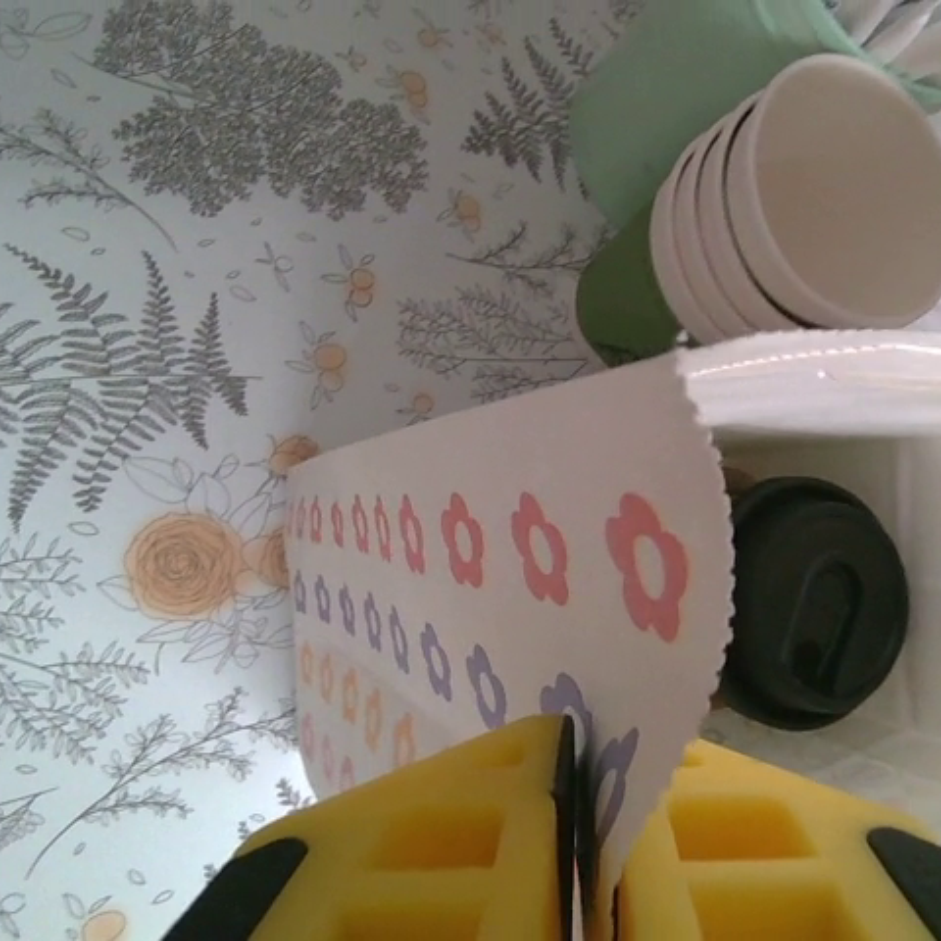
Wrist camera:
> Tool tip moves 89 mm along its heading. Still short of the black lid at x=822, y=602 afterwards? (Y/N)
Y.
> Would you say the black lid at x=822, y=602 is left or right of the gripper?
right
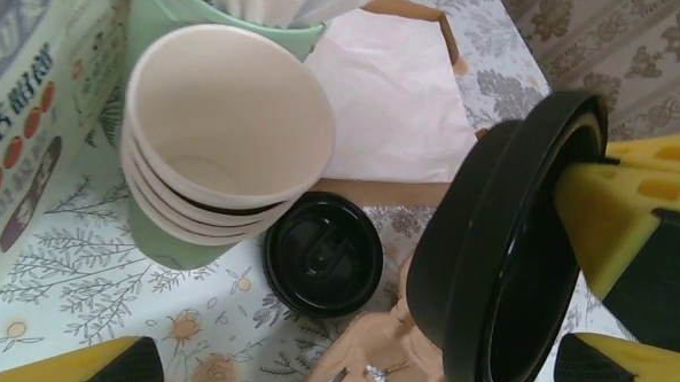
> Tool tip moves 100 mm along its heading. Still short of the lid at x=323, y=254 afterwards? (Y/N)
Y.
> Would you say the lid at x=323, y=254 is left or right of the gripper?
left
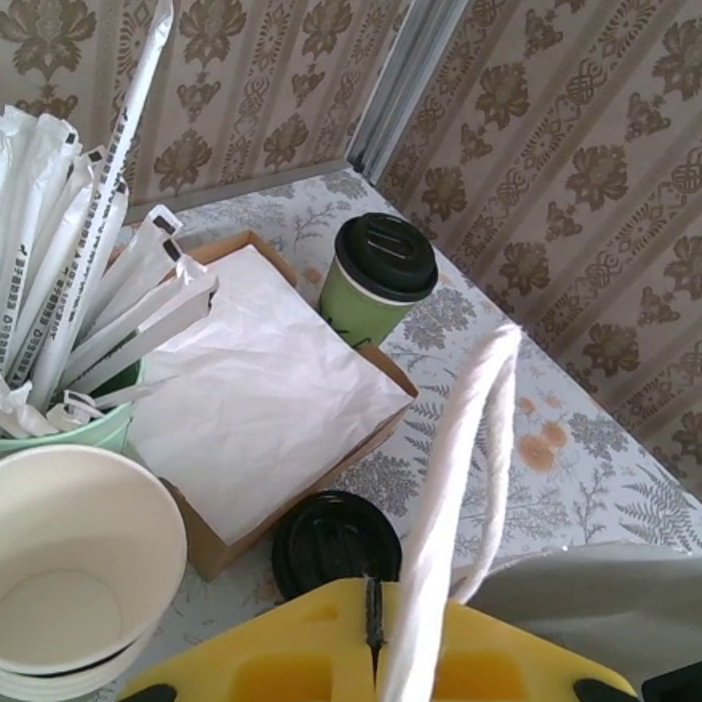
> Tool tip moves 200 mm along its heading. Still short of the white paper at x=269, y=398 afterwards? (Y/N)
Y.
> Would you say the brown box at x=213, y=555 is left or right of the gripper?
left
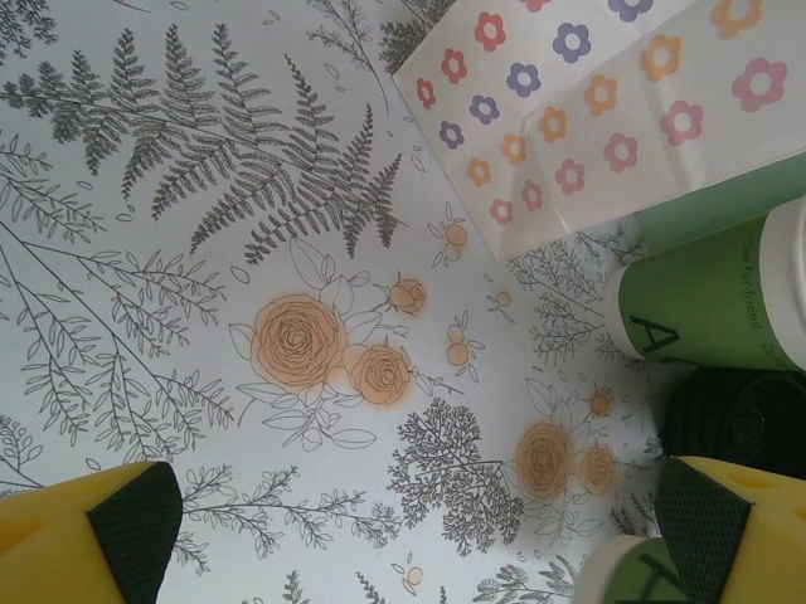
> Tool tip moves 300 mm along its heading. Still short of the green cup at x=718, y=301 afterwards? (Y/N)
N.
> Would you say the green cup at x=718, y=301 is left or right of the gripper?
right
